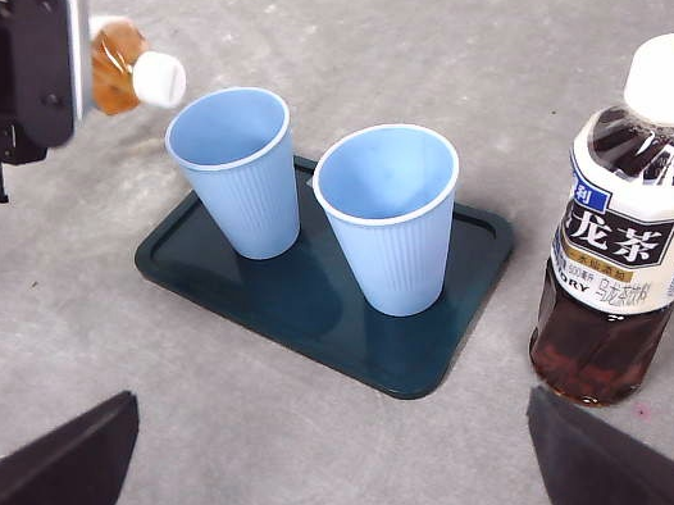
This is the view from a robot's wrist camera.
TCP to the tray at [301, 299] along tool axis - 281 mm
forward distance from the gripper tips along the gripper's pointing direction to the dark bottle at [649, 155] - 108 mm
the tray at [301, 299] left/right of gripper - left
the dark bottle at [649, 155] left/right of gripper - right
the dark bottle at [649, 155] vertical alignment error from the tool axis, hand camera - up by 34 mm
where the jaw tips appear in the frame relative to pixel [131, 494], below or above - above
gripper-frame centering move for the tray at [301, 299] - left by 23 mm and down by 101 mm
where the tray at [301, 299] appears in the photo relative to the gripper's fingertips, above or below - above
